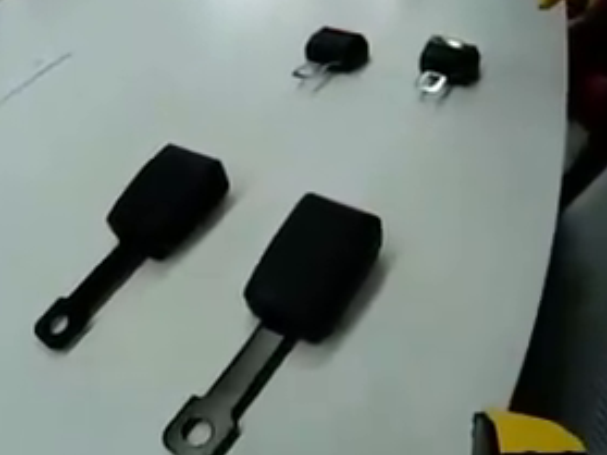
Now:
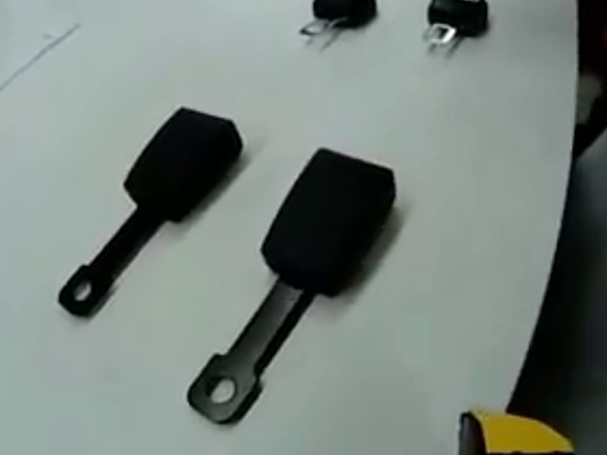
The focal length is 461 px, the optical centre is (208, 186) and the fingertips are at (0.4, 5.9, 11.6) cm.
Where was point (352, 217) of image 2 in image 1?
[337, 264]
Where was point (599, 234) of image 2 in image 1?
[584, 285]
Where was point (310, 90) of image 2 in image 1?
[299, 133]
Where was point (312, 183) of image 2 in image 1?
[297, 228]
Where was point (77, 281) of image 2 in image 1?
[54, 314]
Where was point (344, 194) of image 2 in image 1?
[330, 241]
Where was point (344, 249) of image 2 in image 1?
[329, 295]
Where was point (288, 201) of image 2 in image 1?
[273, 245]
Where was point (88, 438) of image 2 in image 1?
out of view
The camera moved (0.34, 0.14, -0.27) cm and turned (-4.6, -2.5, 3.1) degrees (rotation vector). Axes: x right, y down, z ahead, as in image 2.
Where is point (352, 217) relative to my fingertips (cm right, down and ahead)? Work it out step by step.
In image 1: (337, 264)
Lens distortion: small
Without the rotation = (337, 264) rotated by (4.6, 2.5, -3.1) degrees = (361, 220)
Parallax in x = 361 - 352 = 9 px, too small to triangulate
Depth by eye ≈ 21.8 cm
Right of the camera ≈ 7.1 cm
Down from the camera ≈ 1.5 cm
From the fingertips = (right, down, depth) - fingertips = (7.1, 1.5, 21.8) - (0.4, 5.9, 11.6) = (6.7, -4.4, 10.2) cm
Between the fingers? no
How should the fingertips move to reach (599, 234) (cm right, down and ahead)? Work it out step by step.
In image 1: (584, 285)
Lens distortion: too large to triangulate
Depth by eye ≈ 18.2 cm
Right of the camera ≈ 21.2 cm
Down from the camera ≈ 2.5 cm
From the fingertips = (right, down, depth) - fingertips = (21.2, 2.5, 18.2) - (0.4, 5.9, 11.6) = (20.8, -3.4, 6.6) cm
Between the fingers? no
